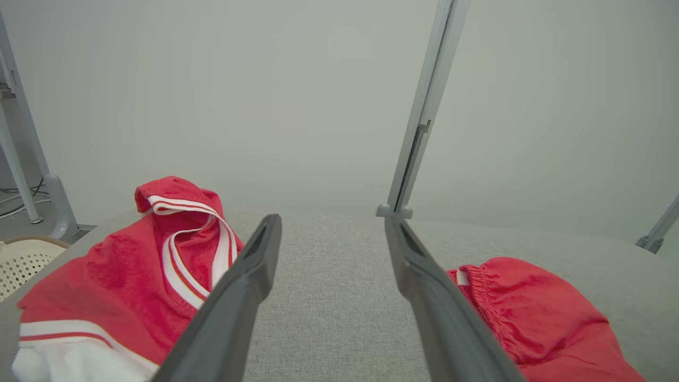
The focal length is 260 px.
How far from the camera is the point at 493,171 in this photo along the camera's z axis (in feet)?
2.457

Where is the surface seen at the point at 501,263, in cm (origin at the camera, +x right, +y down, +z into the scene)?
(18.0, 6.7, 28.2)

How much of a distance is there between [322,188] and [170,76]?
45.3 centimetres

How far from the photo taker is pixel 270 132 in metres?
0.663

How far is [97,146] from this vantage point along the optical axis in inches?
25.25

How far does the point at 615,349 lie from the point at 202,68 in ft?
2.618

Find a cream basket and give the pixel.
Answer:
(24,259)

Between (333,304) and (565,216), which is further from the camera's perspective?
(565,216)

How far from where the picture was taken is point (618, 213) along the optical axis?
32.72 inches

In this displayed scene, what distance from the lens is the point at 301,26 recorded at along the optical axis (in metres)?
0.561

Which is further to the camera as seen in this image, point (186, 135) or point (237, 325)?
point (186, 135)

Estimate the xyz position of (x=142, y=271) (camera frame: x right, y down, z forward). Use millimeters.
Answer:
(-152, 53, 197)

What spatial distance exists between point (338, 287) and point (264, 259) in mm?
217

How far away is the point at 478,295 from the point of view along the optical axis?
24.5 cm

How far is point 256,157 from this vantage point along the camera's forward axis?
68.9 centimetres

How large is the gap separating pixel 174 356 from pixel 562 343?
28.4 centimetres

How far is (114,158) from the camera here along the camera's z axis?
2.165 feet

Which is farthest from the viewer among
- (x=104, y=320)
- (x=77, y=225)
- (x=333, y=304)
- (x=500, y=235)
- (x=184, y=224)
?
(x=77, y=225)
